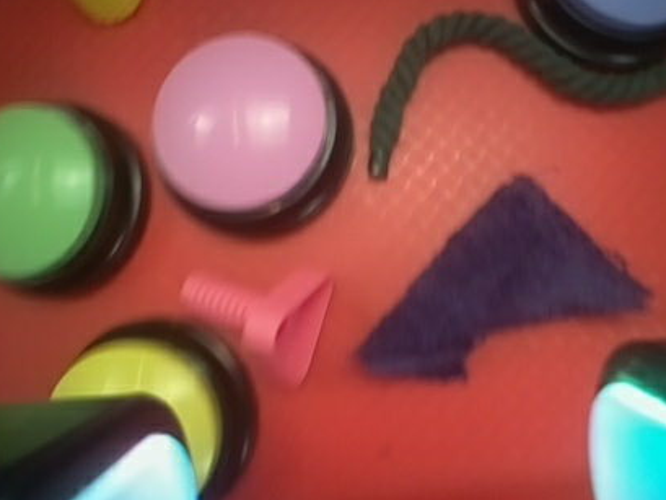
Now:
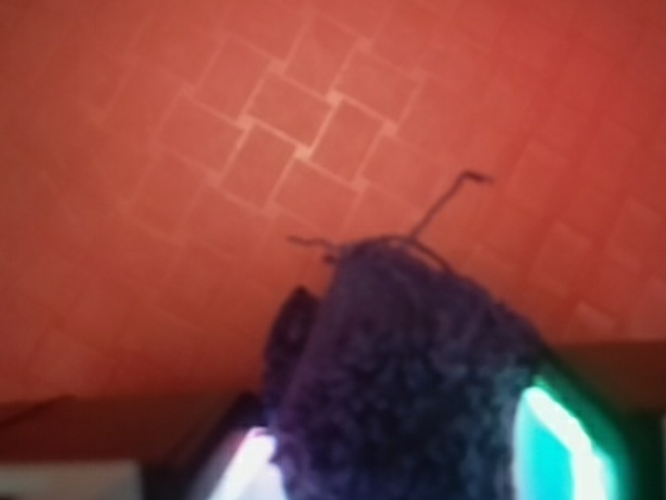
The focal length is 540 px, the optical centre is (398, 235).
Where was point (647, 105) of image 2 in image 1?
[630, 171]
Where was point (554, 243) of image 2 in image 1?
[590, 207]
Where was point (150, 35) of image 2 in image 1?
[484, 122]
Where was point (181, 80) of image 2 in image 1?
[490, 137]
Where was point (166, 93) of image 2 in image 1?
[486, 139]
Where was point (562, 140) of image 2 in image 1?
[599, 176]
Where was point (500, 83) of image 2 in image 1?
[583, 155]
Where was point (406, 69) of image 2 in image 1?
[555, 146]
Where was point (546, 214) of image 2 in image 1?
[589, 197]
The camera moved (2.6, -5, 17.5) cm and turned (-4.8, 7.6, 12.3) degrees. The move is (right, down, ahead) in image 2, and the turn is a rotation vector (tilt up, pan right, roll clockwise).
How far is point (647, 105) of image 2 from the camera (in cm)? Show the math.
Same point in image 1: (630, 171)
Lens distortion: small
With the camera's turn undone = (630, 171) rotated by (4.8, -7.6, -12.3) degrees = (530, 89)
Disparity in x = 530 - 647 = -117 px
Pixels from centre = 530 - 398 = 132 px
Depth = (focal length * move right - pixels from centre * move ahead) / disparity = (540 * 2.6 - 132 * 17.5) / (-117) = (1404 - 2310) / (-117) = -906 / (-117) = 7.7 cm
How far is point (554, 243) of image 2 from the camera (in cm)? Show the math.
Same point in image 1: (590, 207)
Lens distortion: small
With the camera's turn undone = (590, 207) rotated by (4.8, -7.6, -12.3) degrees = (500, 132)
Disparity in y = 132 - 243 = -111 px
Pixels from centre = 132 - 235 = -103 px
Depth = (focal length * move down - pixels from centre * move ahead) / disparity = (540 * (-5) - (-103) * 17.5) / (-111) = (-2700 - (-1802.5)) / (-111) = -897.5 / (-111) = 8.1 cm
